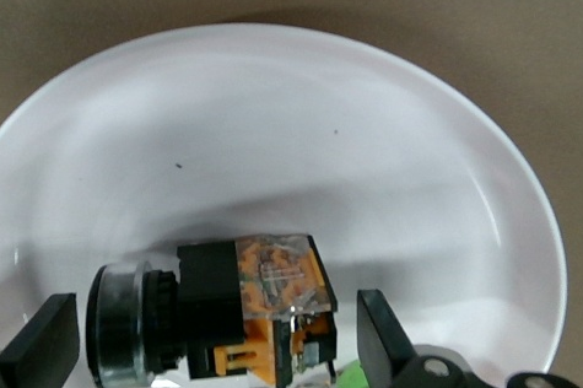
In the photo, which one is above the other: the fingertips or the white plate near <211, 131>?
the white plate near <211, 131>

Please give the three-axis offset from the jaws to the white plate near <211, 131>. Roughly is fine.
0 centimeters left / 6 centimeters up / 2 centimeters back

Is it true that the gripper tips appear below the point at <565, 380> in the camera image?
no

